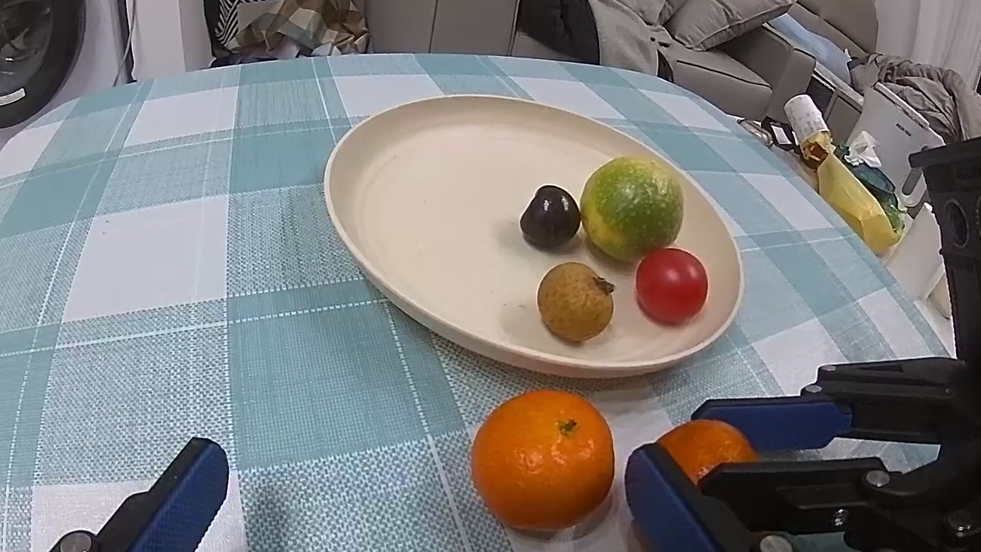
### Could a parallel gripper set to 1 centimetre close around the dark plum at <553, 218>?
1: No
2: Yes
1

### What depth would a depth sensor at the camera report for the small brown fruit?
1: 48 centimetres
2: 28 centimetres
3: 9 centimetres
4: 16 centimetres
4

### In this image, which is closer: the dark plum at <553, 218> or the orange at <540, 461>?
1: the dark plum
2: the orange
2

